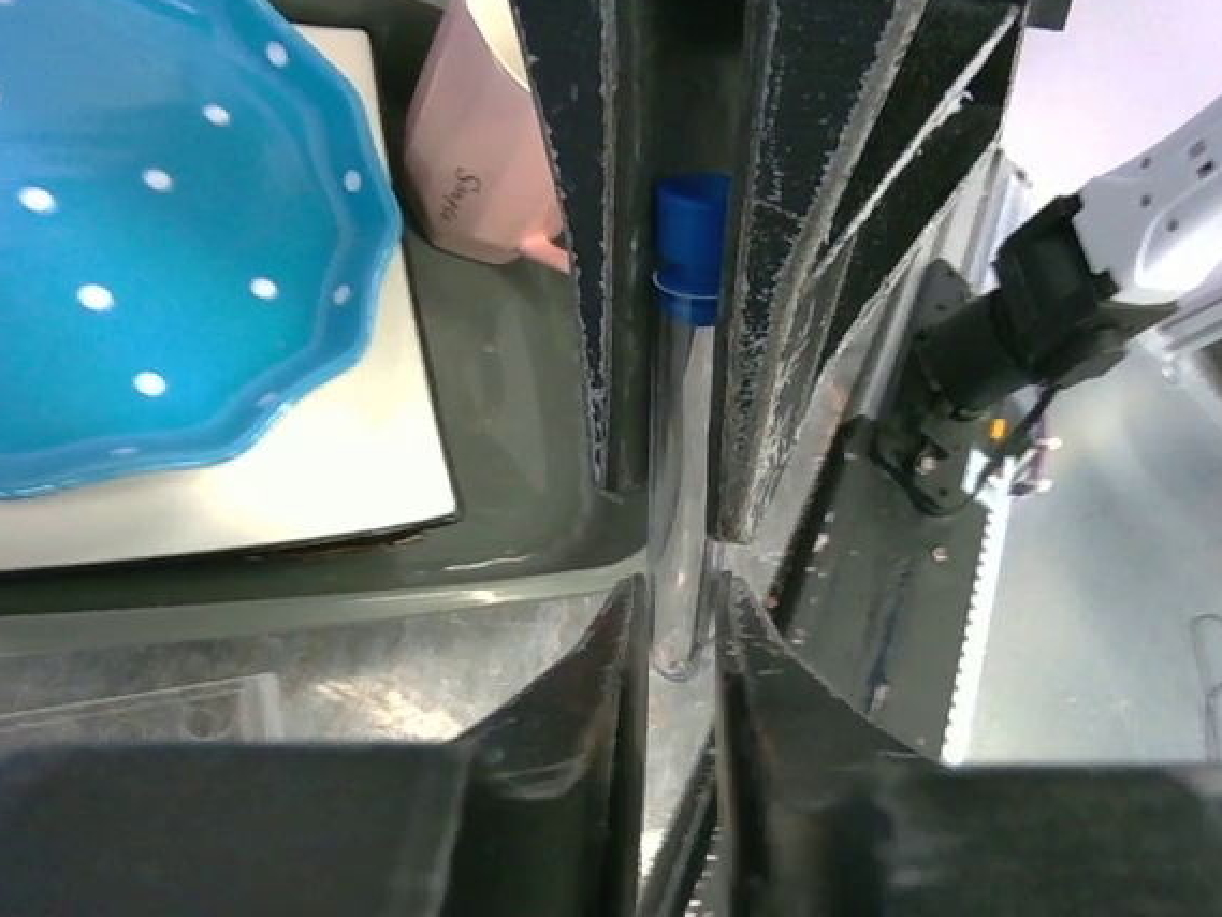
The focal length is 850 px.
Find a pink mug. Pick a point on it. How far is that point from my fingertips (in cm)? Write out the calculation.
Where the fingertips would meet: at (683, 596), depth ≈ 14.9 cm
Pink mug: at (477, 164), depth ≈ 31.5 cm
Ahead = object depth − fingertip depth = 31.5 − 14.9 = 16.6 cm
Right of the fingertips ≈ -7.9 cm
Down from the fingertips ≈ -14.1 cm
Distance = √(ahead² + right² + down²) = √(16.6² + (-7.9)² + (-14.1)²) = 23.2 cm
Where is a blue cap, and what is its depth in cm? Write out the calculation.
Pixel: (692, 202)
Edge pixels: (689, 323), (692, 174)
Span in the image = √((692 − 689)² + (323 − 174)²) = 149 px
Real span ≈ 1.8 cm
Distance from the camera = focal length × real span ÷ span in the image = 850 × 1.8 ÷ 149 = 10.3 cm
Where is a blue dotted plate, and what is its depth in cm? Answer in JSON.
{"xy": [196, 217], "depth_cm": 26.4}
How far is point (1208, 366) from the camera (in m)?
0.830
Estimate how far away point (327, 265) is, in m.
0.281
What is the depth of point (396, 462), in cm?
28.8
